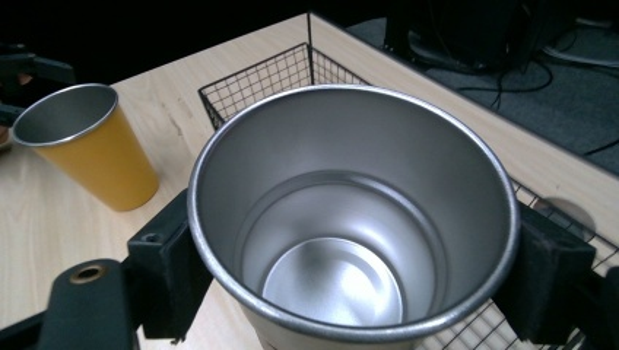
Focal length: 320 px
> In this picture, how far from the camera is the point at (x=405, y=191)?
Roughly 10.0 centimeters from the viewpoint.
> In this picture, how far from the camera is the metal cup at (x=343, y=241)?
Roughly 12.1 centimeters from the viewpoint.
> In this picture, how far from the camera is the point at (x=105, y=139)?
Roughly 27.1 centimeters from the viewpoint.
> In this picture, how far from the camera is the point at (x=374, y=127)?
Roughly 9.3 centimeters from the viewpoint.
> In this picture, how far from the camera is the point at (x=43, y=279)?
Roughly 29.6 centimeters from the viewpoint.
